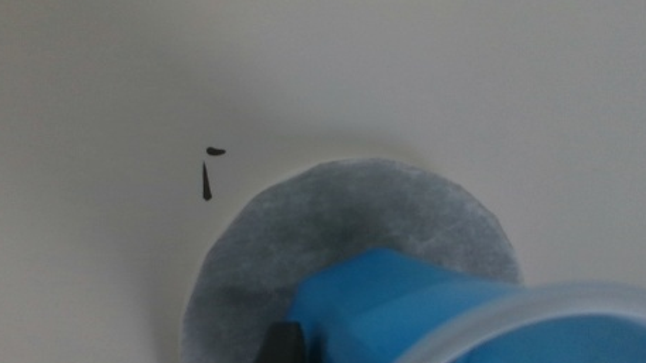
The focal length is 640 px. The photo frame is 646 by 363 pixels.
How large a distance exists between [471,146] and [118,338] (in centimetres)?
9.8

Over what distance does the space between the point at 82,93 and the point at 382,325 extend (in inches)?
3.23

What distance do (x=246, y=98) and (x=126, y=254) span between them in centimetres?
4.6

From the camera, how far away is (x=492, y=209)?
165 millimetres

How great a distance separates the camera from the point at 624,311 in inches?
6.36

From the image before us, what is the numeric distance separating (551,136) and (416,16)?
0.049 meters

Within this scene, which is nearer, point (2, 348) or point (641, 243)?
point (2, 348)

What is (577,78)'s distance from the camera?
17.9 centimetres

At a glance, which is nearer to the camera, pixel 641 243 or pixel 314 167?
pixel 314 167

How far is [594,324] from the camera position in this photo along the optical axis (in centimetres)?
15.7

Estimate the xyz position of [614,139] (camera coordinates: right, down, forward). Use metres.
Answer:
(0.081, -0.012, 0.183)

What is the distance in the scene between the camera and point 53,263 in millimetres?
137

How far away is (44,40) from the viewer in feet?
0.453

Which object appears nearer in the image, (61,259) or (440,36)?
(61,259)

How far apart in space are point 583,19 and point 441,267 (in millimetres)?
82

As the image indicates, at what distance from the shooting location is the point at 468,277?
0.153 m

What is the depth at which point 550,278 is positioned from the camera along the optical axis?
0.559ft

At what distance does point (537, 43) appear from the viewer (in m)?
0.176

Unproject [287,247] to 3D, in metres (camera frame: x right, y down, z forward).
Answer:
(-0.008, 0.015, 0.144)

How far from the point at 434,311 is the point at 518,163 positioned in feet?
0.174

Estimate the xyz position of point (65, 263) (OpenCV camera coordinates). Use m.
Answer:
(-0.056, 0.018, 0.138)
